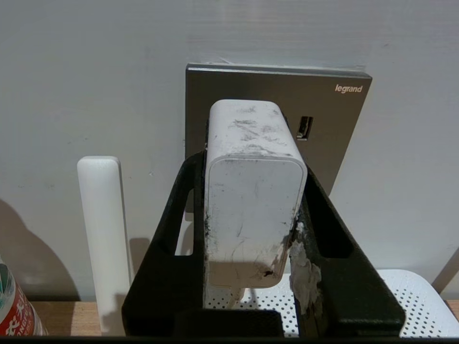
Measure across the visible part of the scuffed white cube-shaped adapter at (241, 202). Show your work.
Real size ≈ 2.9 cm
Edge pixels: (204, 200), (300, 206)
Size in pixels = √((300 − 204)² + (206 − 200)²) = 96 px
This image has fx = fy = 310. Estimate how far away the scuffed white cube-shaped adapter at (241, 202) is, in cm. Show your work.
Distance from the camera = focal length × real size / size in pixels = 310 × 2.9 / 96 = 9.4 cm
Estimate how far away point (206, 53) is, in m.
0.141
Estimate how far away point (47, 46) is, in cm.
13.8
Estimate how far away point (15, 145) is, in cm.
16.9
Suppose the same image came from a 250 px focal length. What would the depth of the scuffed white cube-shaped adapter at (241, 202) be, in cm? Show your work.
Distance from the camera = focal length × real size / size in pixels = 250 × 2.9 / 96 = 7.6 cm
